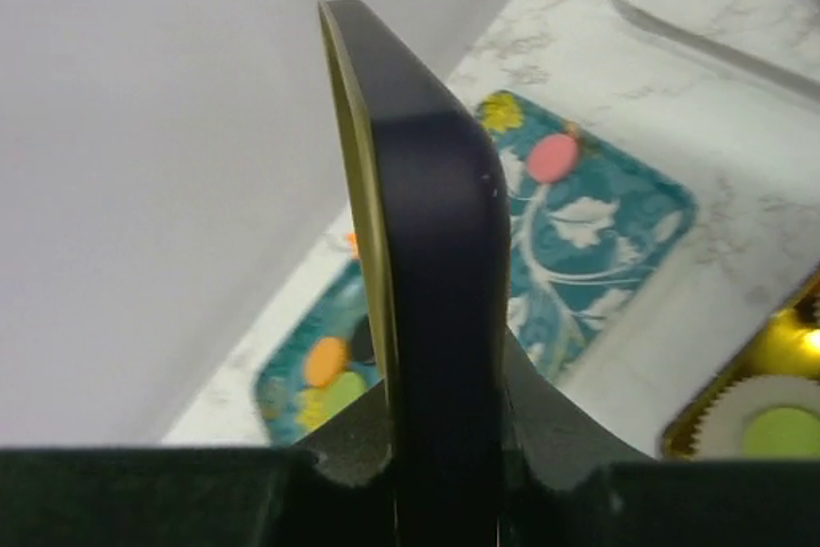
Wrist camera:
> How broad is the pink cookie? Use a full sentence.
Width-wise, the pink cookie comes in at 1.8in.
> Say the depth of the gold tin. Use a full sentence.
The distance between the lens and the gold tin is 12.1in.
